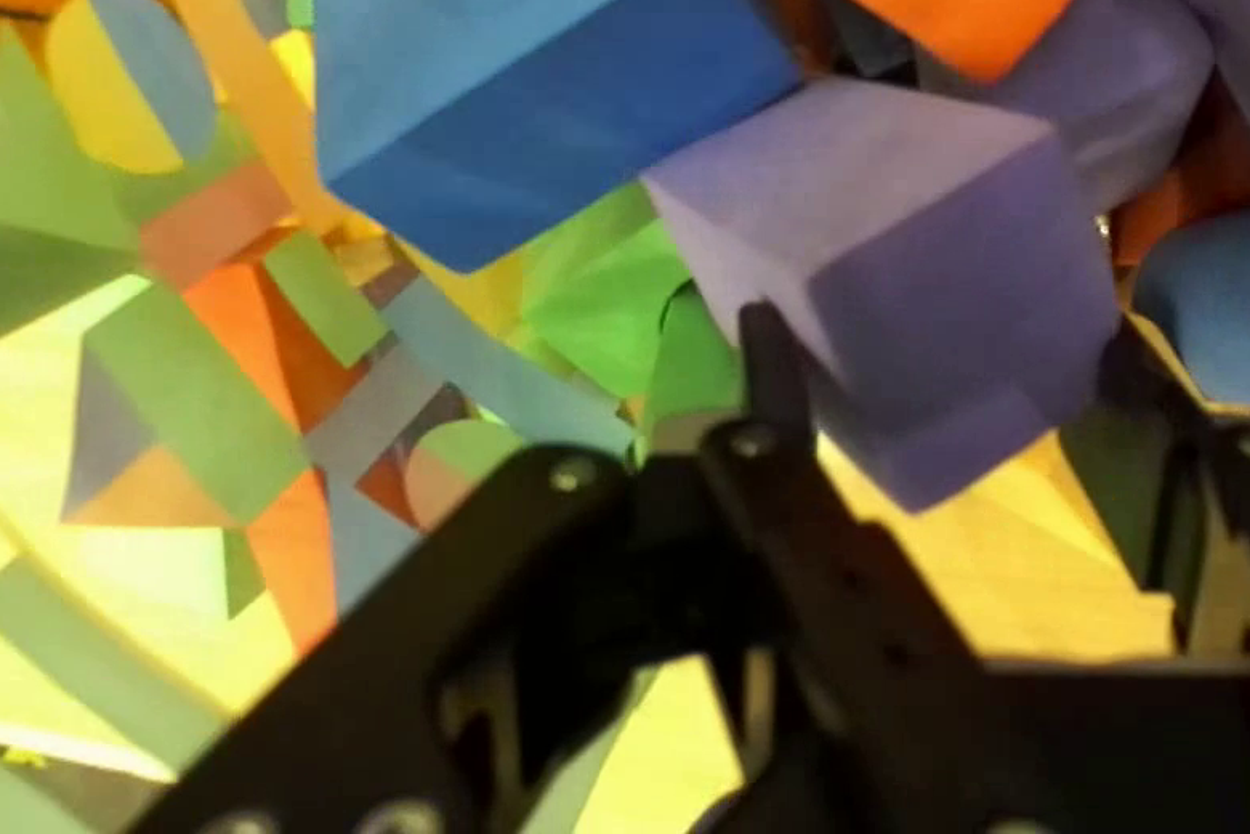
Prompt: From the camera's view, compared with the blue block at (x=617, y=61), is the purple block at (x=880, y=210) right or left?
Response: right

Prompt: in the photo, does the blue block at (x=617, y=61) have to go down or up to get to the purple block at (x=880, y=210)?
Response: down

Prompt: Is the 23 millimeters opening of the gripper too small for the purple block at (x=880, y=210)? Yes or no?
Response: yes

